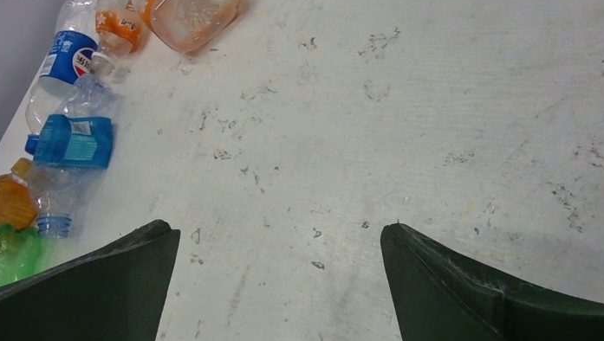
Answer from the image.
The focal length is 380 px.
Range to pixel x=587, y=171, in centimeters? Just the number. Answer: 22.4
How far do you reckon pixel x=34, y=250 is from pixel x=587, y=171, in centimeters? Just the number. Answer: 50.7
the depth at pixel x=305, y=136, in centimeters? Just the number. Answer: 32.2
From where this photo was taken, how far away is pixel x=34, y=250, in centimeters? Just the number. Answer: 40.3
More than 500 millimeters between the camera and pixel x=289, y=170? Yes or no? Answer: no
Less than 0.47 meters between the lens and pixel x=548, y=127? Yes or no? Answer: yes
